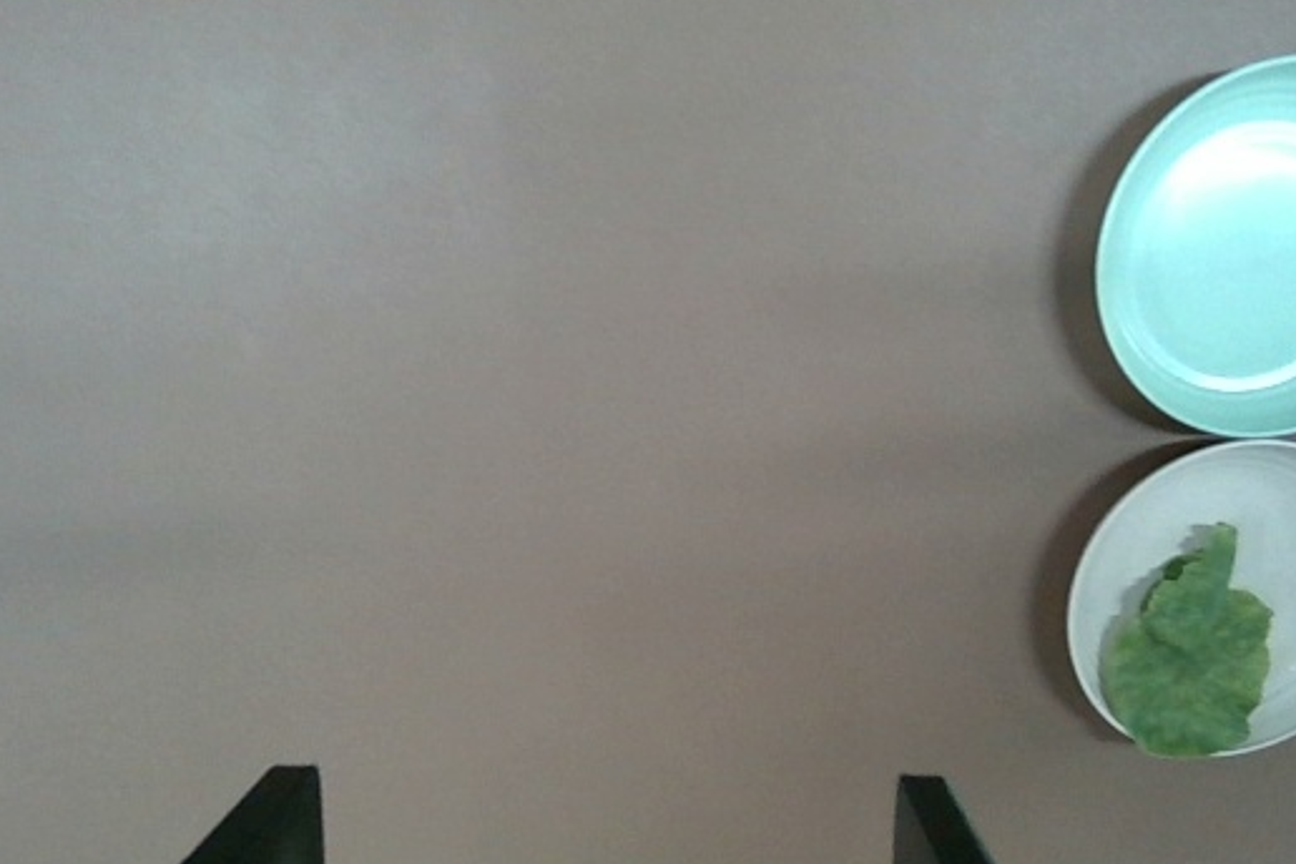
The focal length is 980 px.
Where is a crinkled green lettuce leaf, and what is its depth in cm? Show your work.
Location: (1184, 669)
Endpoints: (1140, 745), (1246, 593)
Apparent span = sqrt((1246 - 1140)^2 + (745 - 593)^2) = 185 px
True span ≈ 11.0 cm
Distance from the camera = focal length * true span / apparent span = 980 * 11.0 / 185 = 58.3 cm
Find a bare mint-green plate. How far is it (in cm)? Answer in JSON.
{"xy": [1284, 224], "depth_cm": 52.7}
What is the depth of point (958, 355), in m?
0.544
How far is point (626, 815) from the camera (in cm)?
60.9
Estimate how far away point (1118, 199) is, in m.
0.500
